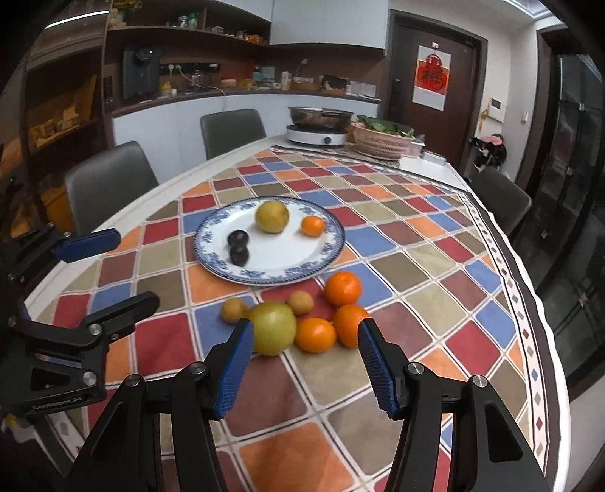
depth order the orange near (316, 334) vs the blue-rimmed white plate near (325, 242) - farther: The blue-rimmed white plate
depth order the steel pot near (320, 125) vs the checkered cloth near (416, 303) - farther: The steel pot
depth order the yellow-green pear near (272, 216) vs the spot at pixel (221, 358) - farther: The yellow-green pear near (272, 216)
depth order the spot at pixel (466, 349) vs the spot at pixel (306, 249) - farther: The spot at pixel (306, 249)
